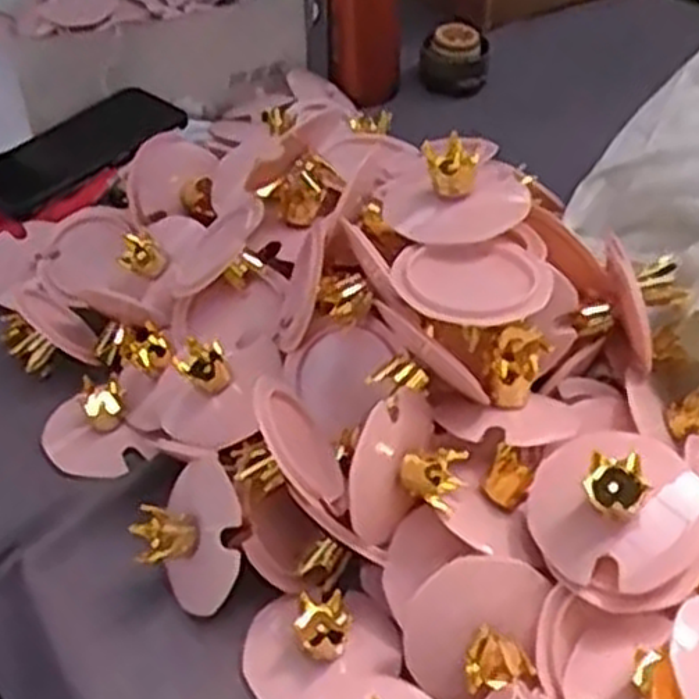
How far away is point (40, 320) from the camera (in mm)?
684

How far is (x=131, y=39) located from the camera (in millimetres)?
868

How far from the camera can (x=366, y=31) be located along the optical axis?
2.977ft

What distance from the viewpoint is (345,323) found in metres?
0.546

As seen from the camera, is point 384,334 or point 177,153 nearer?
point 384,334

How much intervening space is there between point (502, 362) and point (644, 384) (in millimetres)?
111

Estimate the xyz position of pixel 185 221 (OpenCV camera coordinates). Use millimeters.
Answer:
(-119, -93, 710)

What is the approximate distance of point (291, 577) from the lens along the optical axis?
51.3 centimetres

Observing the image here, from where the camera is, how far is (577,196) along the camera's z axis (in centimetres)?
73.5

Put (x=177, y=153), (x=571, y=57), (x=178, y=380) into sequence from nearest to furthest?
(x=178, y=380) → (x=177, y=153) → (x=571, y=57)

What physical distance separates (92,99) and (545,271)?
544mm

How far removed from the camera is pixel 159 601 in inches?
20.89

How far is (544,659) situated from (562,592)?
3.0 centimetres

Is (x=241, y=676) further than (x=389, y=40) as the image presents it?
No

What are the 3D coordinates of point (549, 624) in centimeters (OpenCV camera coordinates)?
(9.0, 12.4, 45.6)

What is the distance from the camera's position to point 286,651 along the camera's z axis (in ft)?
1.607

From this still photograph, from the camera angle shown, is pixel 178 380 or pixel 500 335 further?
pixel 178 380

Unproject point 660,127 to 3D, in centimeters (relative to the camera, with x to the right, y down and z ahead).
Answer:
(22.9, -16.4, 73.4)

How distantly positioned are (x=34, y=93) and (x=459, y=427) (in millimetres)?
522

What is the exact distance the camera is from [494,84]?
95.7 cm

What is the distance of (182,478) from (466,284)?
186 mm

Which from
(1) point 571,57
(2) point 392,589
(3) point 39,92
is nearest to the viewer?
(2) point 392,589

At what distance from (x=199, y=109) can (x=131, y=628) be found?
53.3 cm
